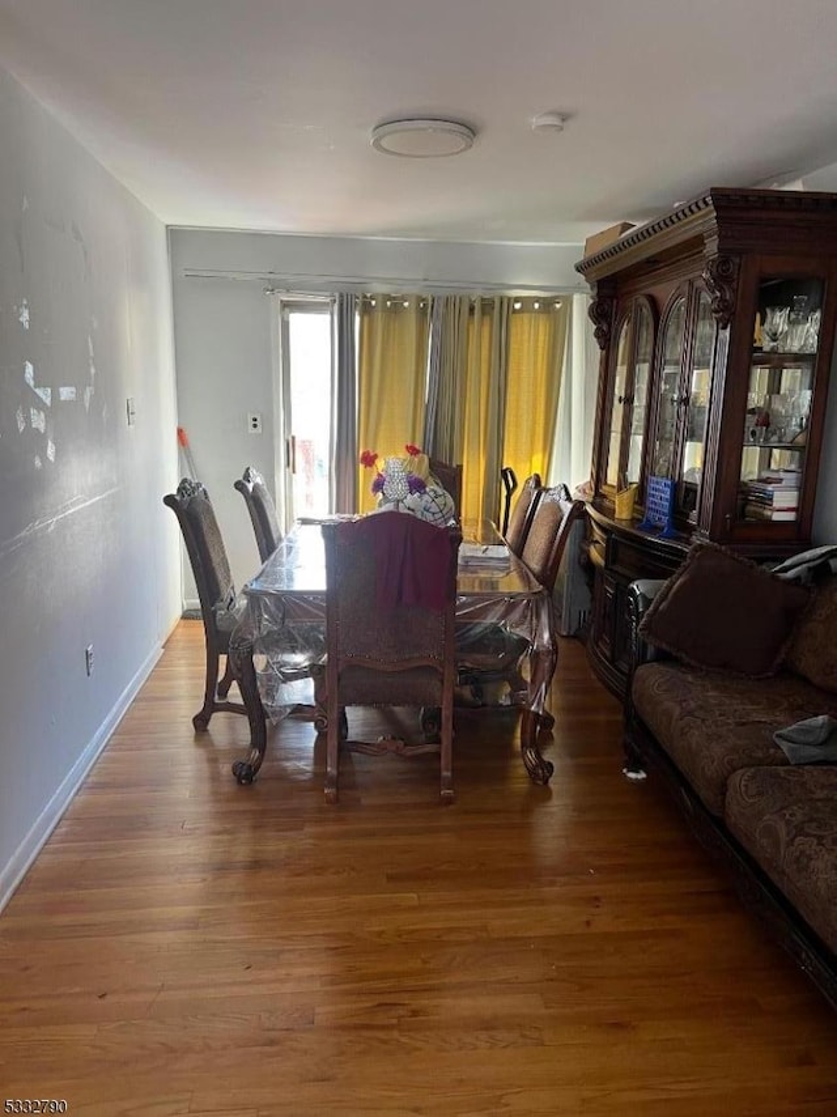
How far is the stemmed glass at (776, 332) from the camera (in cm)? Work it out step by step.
Endpoints: (775, 307), (774, 351)
Actual size ≈ 18.0 cm
Size in the image = √((775 − 774)² + (351 − 307)²) = 44 px
Focal length ≈ 760 px
Distance from the camera = focal length × actual size ÷ size in the image = 760 × 18.0 ÷ 44 = 310.9 cm
